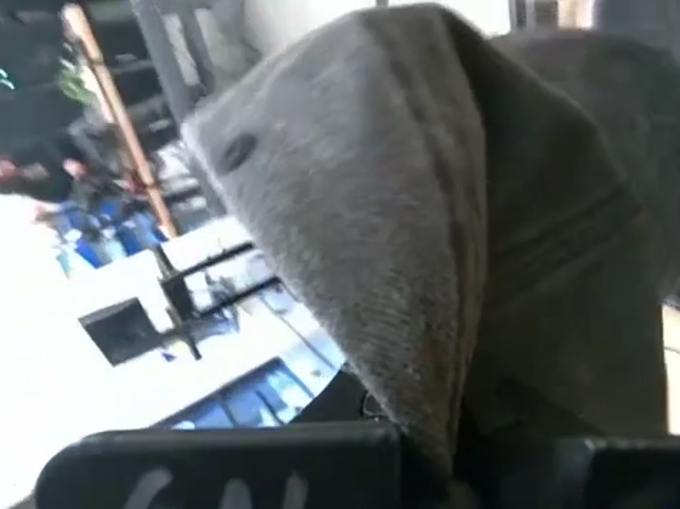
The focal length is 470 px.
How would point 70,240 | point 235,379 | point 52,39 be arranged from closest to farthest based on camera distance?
point 52,39 < point 70,240 < point 235,379

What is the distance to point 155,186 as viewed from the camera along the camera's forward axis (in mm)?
3232

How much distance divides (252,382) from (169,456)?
4378 mm

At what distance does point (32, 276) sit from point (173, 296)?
1.03m

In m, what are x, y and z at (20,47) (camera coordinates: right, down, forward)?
(-1.970, -1.284, 3.048)

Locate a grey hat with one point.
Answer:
(464, 242)

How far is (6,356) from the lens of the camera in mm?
3420

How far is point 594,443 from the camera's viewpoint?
34mm

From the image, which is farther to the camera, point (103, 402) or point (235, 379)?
point (235, 379)

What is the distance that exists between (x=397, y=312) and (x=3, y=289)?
409.9 centimetres

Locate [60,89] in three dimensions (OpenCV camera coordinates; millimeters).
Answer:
(-1801, -1073, 3163)

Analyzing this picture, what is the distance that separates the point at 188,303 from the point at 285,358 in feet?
4.07

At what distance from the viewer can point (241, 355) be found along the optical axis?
13.591 ft

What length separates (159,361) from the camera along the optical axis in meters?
3.78

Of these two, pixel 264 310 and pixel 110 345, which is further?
pixel 264 310

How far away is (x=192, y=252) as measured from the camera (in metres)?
3.47

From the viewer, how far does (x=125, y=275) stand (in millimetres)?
3574

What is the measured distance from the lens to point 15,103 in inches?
123.61
